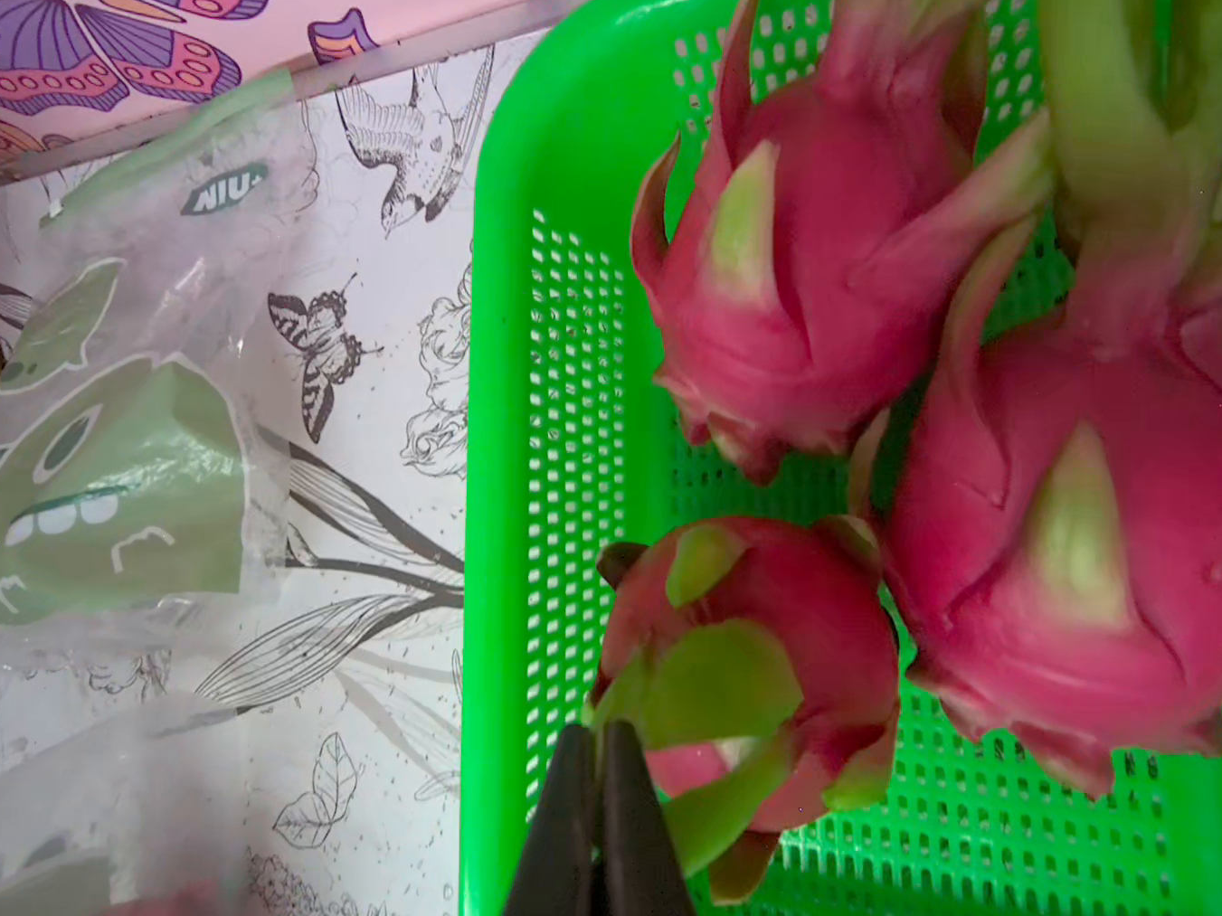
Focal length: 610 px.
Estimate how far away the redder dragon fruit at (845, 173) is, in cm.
16.9
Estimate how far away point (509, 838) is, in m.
0.195
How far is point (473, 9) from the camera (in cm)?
37.6
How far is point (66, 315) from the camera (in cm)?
39.0
